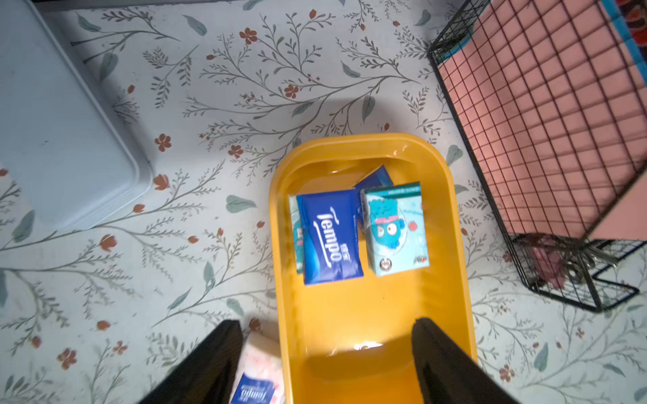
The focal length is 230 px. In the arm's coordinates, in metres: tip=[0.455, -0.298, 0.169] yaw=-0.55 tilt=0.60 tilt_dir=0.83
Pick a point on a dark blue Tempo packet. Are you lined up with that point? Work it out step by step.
Dark blue Tempo packet: at (329, 241)
Going straight down, the gripper lands at: (309, 281)
Error right in the picture ≈ 0.016 m
Error up in the picture ≈ 0.030 m
Picture right, in the arm's axes = (cos(yaw), sin(yaw)) = (cos(-0.55), sin(-0.55)) = (0.853, -0.523)
Picture up, in the arm's axes = (-sin(yaw), cos(yaw)) = (0.523, 0.853)
Move = error right * picture right + error up * picture up = 0.016 * (0.853, -0.523) + 0.030 * (0.523, 0.853) = (0.029, 0.017) m
Goal = tip + move = (0.455, -0.298) + (0.029, 0.017) = (0.484, -0.281) m
Length of the move = sqrt(0.029^2 + 0.017^2) = 0.034 m
Lined up (within 0.02 m)? 0.034 >= 0.02, so no
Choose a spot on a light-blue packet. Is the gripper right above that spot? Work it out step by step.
Light-blue packet: at (396, 230)
Going straight down, the gripper lands at: (309, 281)
Error right in the picture ≈ 0.074 m
Error up in the picture ≈ 0.038 m
Picture right, in the arm's axes = (cos(yaw), sin(yaw)) = (cos(-0.55), sin(-0.55)) = (0.853, -0.523)
Picture up, in the arm's axes = (-sin(yaw), cos(yaw)) = (0.523, 0.853)
Move = error right * picture right + error up * picture up = 0.074 * (0.853, -0.523) + 0.038 * (0.523, 0.853) = (0.083, -0.006) m
Goal = tip + move = (0.455, -0.298) + (0.083, -0.006) = (0.538, -0.304) m
Length of the move = sqrt(0.083^2 + (-0.006)^2) = 0.083 m
Lined up (within 0.02 m)? 0.083 >= 0.02, so no
